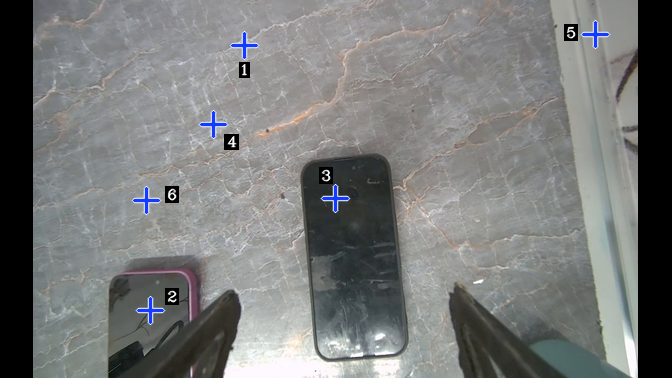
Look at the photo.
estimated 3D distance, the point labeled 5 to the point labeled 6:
430 mm
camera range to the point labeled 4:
193 mm
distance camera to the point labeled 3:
175 mm
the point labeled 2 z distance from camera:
173 mm
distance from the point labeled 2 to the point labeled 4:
153 mm
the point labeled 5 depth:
195 mm
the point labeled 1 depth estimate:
197 mm
